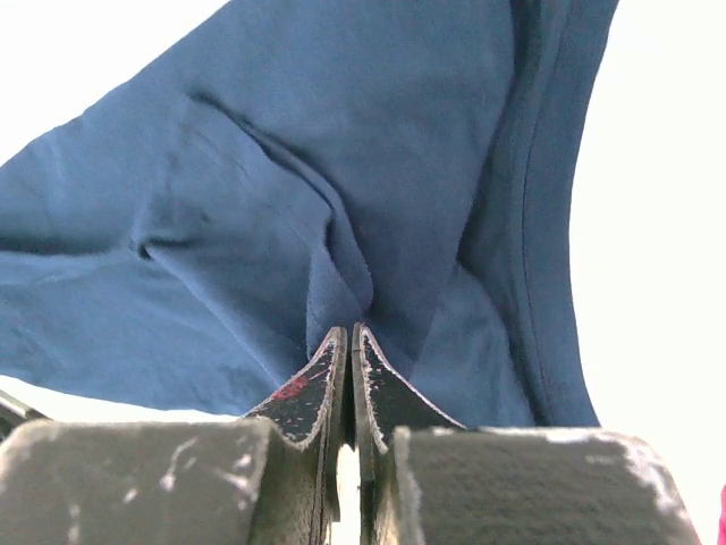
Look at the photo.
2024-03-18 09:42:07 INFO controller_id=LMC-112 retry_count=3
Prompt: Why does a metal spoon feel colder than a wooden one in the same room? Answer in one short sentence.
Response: Metal conducts heat away from your hand faster than wood does.

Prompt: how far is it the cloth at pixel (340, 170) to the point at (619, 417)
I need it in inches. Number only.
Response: 6.0

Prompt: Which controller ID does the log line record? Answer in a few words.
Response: LMC-112

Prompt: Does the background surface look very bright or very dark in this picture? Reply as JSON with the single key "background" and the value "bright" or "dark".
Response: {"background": "bright"}

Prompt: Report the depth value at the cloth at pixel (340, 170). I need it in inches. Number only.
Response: 6.9

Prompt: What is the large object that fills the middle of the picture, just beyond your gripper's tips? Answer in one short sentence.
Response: It is a piece of blue cloth.

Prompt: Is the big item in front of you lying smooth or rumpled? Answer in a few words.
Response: Rumpled, with several folds

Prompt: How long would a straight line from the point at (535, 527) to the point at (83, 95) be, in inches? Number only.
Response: 12.3

